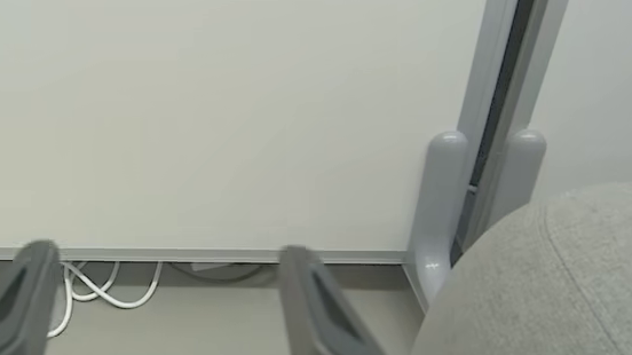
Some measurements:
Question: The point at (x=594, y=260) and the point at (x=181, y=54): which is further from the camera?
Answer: the point at (x=181, y=54)

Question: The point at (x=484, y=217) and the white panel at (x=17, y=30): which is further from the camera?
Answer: the point at (x=484, y=217)

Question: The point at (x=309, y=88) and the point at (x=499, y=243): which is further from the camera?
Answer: the point at (x=309, y=88)

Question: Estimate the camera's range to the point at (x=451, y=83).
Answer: 0.639 meters

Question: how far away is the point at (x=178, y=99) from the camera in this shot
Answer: 0.606 meters

